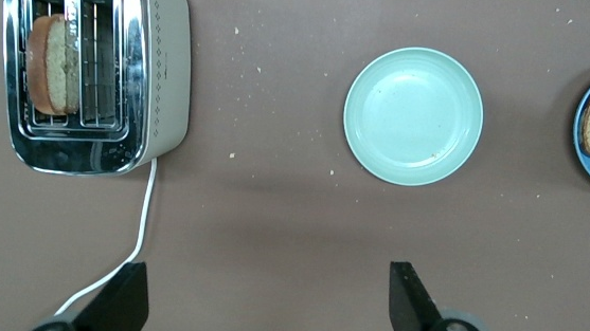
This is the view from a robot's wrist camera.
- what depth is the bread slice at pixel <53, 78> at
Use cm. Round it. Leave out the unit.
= 40
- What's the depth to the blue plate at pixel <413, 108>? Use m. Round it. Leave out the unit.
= 0.60
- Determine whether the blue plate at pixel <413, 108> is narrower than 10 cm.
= no
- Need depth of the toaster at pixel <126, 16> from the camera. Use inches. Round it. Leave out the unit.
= 17
